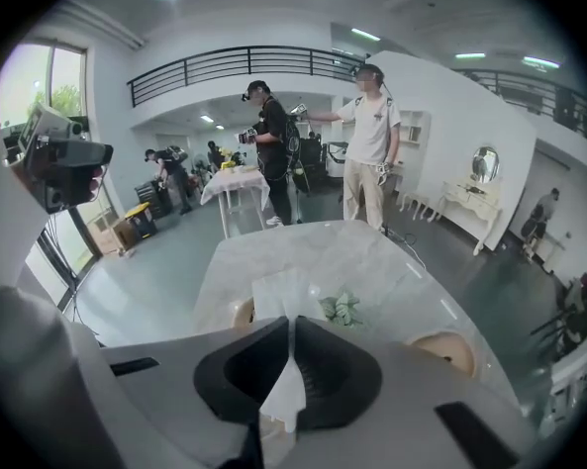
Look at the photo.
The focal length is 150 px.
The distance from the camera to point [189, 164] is 445cm.
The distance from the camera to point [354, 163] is 133cm.
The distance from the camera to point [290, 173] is 153cm.
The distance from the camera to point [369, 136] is 109cm.
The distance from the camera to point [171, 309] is 103cm.
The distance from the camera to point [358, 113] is 107cm.
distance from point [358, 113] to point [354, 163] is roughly 47cm
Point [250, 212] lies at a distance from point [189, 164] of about 413cm.
